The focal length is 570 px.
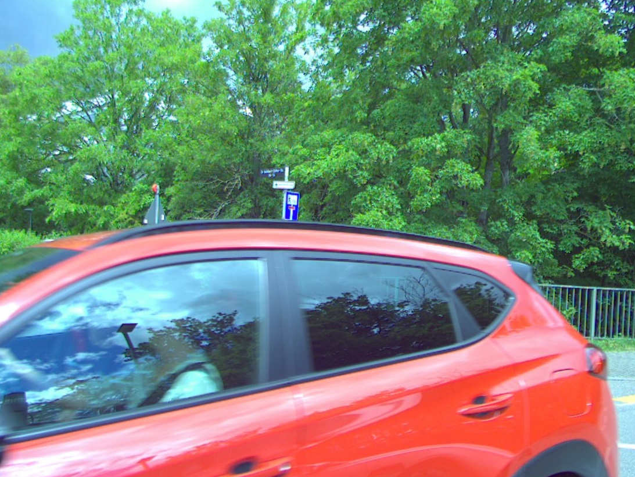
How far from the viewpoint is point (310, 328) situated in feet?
6.90

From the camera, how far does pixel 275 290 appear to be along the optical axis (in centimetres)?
184

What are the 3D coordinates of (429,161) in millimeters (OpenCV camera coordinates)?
(2475, -1656, 13563)

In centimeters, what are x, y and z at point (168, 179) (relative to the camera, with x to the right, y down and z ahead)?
(-700, -267, 2639)

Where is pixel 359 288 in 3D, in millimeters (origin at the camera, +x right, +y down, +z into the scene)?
(157, 188, 2267)

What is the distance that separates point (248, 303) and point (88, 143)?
25.9 meters

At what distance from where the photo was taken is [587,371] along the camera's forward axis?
99.0 inches

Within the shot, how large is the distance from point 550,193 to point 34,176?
2727 cm

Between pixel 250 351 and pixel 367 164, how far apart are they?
44.1 feet

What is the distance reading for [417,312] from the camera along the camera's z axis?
2052 mm

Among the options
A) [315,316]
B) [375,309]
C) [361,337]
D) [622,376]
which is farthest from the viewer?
[622,376]

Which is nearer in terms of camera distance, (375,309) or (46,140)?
(375,309)

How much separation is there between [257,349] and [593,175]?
62.3 ft

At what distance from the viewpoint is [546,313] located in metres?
2.60

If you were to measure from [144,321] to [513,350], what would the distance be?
1424mm

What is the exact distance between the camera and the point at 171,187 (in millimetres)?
22473

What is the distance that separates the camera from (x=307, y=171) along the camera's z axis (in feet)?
48.9

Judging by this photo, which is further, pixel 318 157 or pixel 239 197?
pixel 239 197

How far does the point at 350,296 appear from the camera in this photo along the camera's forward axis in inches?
89.4

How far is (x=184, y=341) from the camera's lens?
8.73ft

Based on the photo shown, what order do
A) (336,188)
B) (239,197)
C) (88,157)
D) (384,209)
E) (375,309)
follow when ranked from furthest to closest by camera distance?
(88,157) → (239,197) → (336,188) → (384,209) → (375,309)

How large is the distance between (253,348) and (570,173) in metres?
15.2
